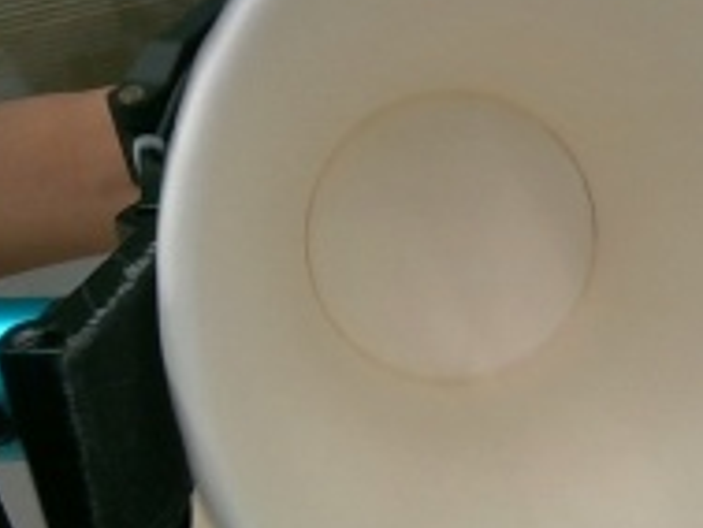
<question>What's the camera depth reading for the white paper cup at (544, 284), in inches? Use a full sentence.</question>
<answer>The distance between the lens and the white paper cup at (544, 284) is 4.3 inches.</answer>
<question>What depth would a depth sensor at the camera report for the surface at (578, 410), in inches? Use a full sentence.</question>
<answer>From the lens, the surface at (578, 410) is about 3.9 inches away.</answer>
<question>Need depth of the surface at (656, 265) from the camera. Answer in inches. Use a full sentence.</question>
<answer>The depth of the surface at (656, 265) is 3.8 inches.</answer>
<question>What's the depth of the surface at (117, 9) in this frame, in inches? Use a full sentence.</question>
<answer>Looking through the camera, the surface at (117, 9) is about 102.5 inches away.</answer>
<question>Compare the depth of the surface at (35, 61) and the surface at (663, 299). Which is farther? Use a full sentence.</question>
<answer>Out of the surface at (35, 61) and the surface at (663, 299), the one further from the camera is the surface at (35, 61).</answer>
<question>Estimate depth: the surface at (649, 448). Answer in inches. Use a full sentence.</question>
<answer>The estimated depth of the surface at (649, 448) from the camera is 3.6 inches.</answer>
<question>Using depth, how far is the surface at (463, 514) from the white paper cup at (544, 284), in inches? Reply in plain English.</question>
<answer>Straight-line distance, the surface at (463, 514) to the white paper cup at (544, 284): 1.4 inches.</answer>
